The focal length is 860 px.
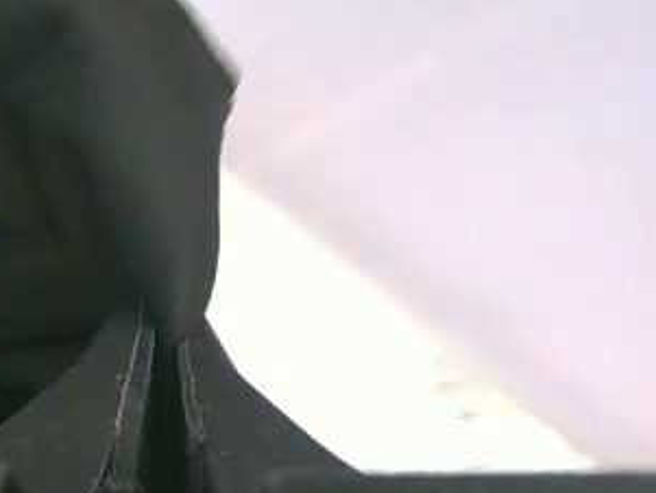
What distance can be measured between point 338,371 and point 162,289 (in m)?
0.43

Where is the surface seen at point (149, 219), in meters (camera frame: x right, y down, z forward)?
(-0.028, -0.004, 0.134)

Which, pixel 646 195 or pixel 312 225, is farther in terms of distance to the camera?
pixel 312 225

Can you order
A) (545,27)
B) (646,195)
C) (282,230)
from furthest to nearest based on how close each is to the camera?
(282,230) > (646,195) > (545,27)

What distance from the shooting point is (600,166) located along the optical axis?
0.48 metres

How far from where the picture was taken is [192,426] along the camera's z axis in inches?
3.51

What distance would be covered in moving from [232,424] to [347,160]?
0.43m

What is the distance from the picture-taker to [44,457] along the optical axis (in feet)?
0.25

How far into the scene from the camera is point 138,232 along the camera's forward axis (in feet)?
0.44

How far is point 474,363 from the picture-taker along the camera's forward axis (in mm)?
648

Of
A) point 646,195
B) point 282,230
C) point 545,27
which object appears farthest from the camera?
point 282,230

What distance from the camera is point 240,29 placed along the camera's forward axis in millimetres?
444

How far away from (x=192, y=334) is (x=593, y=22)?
335 mm

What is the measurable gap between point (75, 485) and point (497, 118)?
16.50 inches

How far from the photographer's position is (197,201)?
0.480 ft

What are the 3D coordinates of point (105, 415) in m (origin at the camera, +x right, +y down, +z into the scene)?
(-0.024, 0.018, 0.089)

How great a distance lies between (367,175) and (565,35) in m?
0.15

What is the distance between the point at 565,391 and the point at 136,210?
1.974ft

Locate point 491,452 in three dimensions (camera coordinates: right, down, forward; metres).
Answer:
(0.111, 0.143, 0.632)

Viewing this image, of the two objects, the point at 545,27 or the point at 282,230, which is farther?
the point at 282,230

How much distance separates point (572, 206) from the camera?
51.2cm

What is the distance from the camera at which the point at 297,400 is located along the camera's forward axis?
1.721ft
